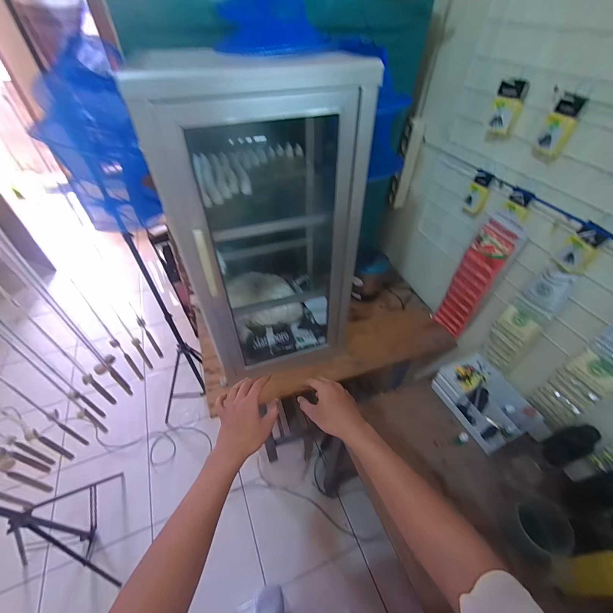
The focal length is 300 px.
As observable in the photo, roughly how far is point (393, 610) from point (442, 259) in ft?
4.134

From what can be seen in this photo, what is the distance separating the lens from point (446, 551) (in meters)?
0.370

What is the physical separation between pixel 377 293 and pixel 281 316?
0.386 meters

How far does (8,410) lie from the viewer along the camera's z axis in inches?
31.50

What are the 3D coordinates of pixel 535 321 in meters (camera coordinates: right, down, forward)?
(0.532, 0.034, 0.689)

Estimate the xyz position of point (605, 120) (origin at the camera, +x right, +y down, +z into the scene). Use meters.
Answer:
(0.508, -0.315, 0.503)

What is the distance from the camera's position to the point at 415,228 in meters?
1.017

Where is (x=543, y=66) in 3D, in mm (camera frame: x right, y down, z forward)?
(466, -470, 581)

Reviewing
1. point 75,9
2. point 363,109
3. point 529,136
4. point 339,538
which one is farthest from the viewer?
point 75,9

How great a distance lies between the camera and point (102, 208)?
86.5 cm

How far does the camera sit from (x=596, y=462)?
0.671 meters

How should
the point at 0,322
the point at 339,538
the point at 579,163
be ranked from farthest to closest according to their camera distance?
the point at 339,538
the point at 0,322
the point at 579,163

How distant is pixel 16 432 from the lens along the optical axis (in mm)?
821

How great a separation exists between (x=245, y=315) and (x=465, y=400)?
67.9 centimetres

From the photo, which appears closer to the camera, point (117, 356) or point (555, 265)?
point (555, 265)

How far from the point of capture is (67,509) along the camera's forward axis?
114.5 centimetres

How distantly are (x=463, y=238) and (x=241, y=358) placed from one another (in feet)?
2.321

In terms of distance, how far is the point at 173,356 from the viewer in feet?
4.408

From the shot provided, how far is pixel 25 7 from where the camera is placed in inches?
61.44

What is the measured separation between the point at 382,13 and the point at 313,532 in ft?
5.611

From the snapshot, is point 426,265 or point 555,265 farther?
point 426,265

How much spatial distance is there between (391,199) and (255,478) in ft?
4.344
